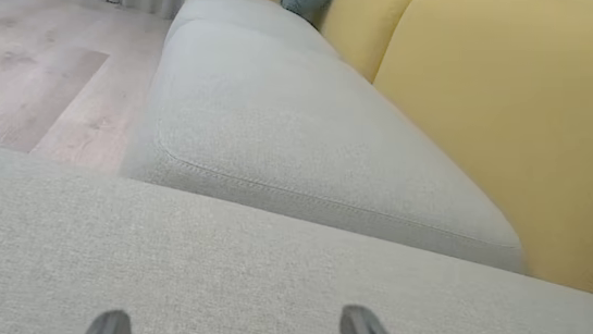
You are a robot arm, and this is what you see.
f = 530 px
The camera is separated from the point at (217, 8) by 188.6 centimeters.
The camera depth at the point at (314, 226) is 48.3 centimeters.
The actual distance between the point at (193, 94) and the point at (314, 226) is close to 42.2 centimeters.
The distance separating the point at (102, 88) and the point at (94, 16) is roughly 132.9 centimeters.
